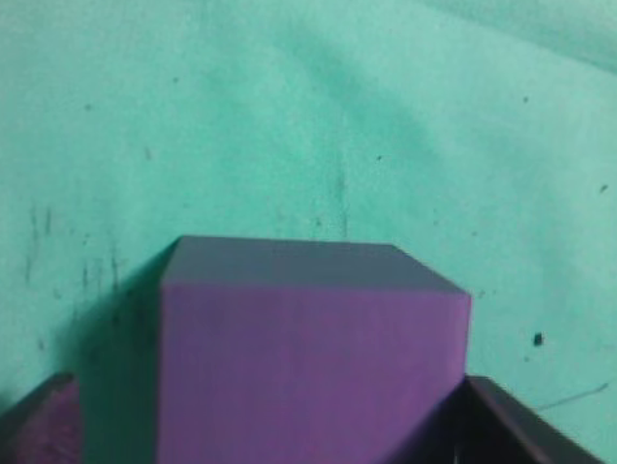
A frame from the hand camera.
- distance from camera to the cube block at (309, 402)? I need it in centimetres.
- 11.7 cm
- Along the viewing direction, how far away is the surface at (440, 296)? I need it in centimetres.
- 11.7 cm
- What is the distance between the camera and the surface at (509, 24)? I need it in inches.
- 6.5 in
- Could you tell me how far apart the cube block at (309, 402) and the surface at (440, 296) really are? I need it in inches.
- 1.2 in
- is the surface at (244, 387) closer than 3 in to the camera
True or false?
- false
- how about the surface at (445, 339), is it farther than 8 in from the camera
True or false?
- false
